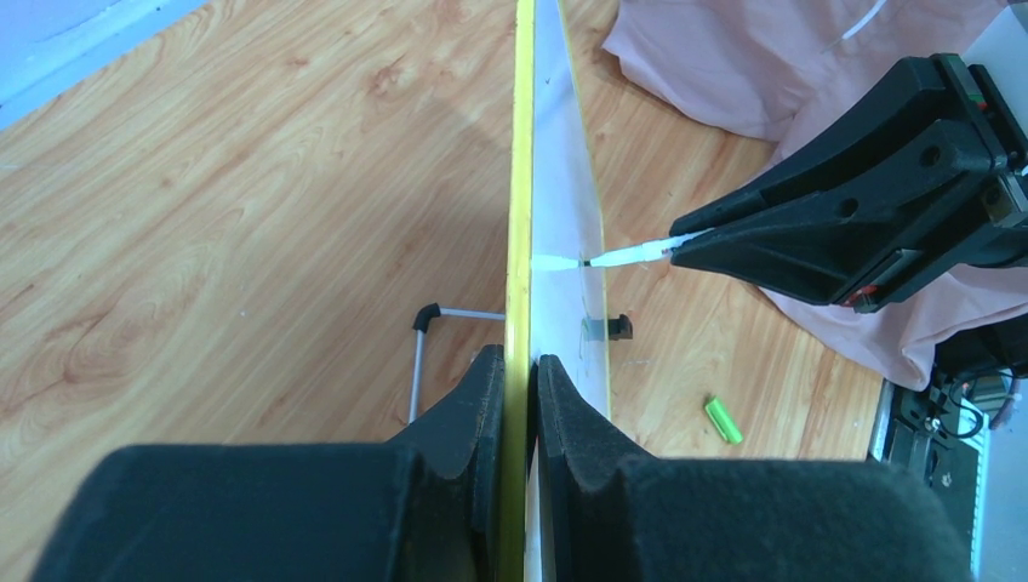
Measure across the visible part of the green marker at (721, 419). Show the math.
Physical span ≈ 4.1 cm
Opposite edges: (709, 400), (737, 443)
Span in the image = √((737 − 709)² + (443 − 400)²) = 51 px
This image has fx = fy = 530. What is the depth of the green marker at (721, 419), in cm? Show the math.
Depth = focal length × physical span / span in the image = 530 × 4.1 / 51 = 42.6 cm
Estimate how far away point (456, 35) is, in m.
0.501
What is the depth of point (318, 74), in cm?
43.9
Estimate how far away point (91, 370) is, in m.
0.318
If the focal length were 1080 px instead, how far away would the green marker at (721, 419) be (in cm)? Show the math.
Depth = focal length × physical span / span in the image = 1080 × 4.1 / 51 = 86.8 cm
